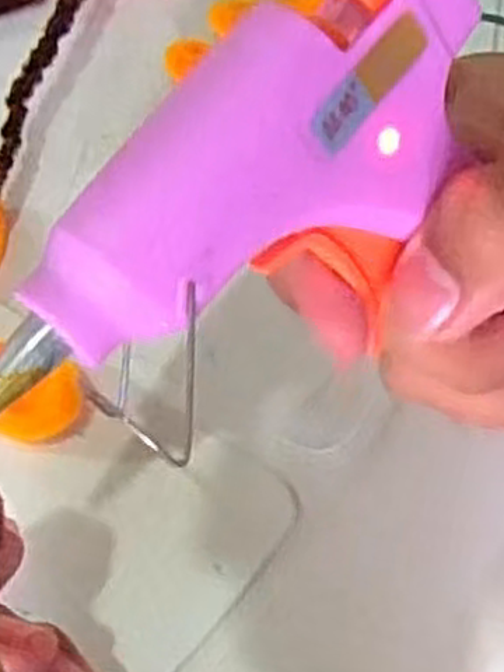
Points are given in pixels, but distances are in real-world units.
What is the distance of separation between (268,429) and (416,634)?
0.214 ft

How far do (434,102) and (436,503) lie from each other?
0.379 ft

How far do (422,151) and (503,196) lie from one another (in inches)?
0.76

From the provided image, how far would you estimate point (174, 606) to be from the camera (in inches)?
10.35

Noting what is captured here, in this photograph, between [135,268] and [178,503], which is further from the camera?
[178,503]

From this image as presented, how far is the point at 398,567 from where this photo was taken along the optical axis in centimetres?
26.3

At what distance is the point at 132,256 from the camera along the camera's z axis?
168 mm

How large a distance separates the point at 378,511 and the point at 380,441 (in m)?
0.02

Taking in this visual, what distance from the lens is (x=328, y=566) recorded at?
0.869 feet

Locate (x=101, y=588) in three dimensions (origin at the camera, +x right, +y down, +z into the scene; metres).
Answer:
(-0.039, 0.066, 0.267)

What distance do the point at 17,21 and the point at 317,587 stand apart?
217 millimetres

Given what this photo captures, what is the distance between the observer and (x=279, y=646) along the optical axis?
256mm

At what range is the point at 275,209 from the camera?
180 mm

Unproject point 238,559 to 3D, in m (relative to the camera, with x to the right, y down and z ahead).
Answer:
(-0.004, 0.058, 0.267)

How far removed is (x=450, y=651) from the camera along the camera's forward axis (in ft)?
0.83

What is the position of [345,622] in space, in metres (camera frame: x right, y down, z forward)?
(0.023, 0.072, 0.258)

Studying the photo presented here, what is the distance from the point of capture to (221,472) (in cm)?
27.7

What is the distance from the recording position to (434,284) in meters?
0.19
